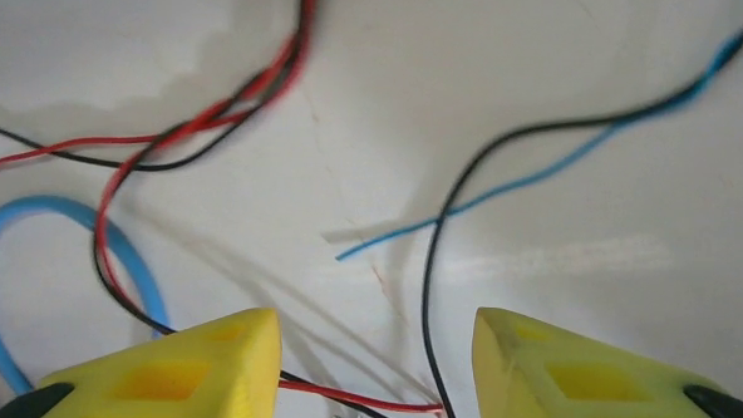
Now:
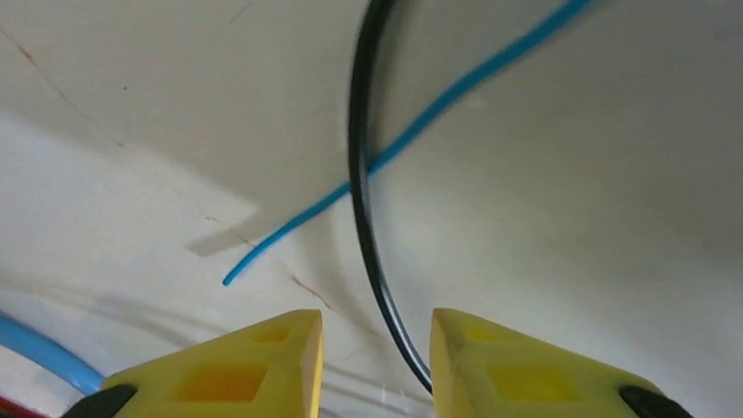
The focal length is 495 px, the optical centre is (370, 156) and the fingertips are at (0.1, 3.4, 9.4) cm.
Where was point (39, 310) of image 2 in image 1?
[172, 257]
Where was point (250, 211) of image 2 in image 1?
[375, 222]
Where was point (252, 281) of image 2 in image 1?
[349, 264]
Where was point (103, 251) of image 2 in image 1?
[263, 226]
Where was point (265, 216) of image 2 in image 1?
[381, 226]
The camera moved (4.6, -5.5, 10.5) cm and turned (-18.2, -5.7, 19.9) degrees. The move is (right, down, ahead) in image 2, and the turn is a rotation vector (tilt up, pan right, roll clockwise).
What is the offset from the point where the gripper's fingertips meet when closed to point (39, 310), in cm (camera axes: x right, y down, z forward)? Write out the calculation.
Same point in image 1: (172, 257)
Lens distortion: small
Corrected for the turn = (172, 257) rotated by (18.2, 5.7, -19.9) degrees = (248, 150)
Parallax in x = 248 − 39 = 209 px
Pixels from centre = 248 − 370 = -122 px
Depth = (focal length × move right − pixels from centre × move ahead) / parallax = (495 × 4.6 − (-122) × 10.5) / 209 = (2277 − (-1281)) / 209 = 3558 / 209 = 17.0 cm
Right of the camera ≈ -11.5 cm
Down from the camera ≈ 5.4 cm
Offset = (right, down, depth) − fingertips = (-11.5, 5.4, 17.0) − (0.1, 3.4, 9.4) = (-11.6, 2.0, 7.6) cm
Is that point where the fingertips would close? no
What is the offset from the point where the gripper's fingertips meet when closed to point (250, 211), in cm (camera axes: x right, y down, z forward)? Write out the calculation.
Same point in image 1: (375, 222)
Lens distortion: small
Corrected for the turn = (375, 222) rotated by (18.2, 5.7, -19.9) degrees = (419, 52)
Parallax in x = 419 − 250 = 169 px
Pixels from centre = 419 − 370 = 49 px
Depth = (focal length × move right − pixels from centre × move ahead) / parallax = (495 × 4.6 − 49 × 10.5) / 169 = (2277 − 514.5) / 169 = 1762.5 / 169 = 10.4 cm
Right of the camera = (x − centre x) × depth / focal length = (250 − 370) × 10.4 / 495 = -2.5 cm
Down from the camera = (y − centre y) × depth / focal length = (211 − 156) × 10.4 / 495 = 1.2 cm
Offset = (right, down, depth) − fingertips = (-2.5, 1.2, 10.4) − (0.1, 3.4, 9.4) = (-2.6, -2.2, 1.0) cm
Is that point where the fingertips would close? no
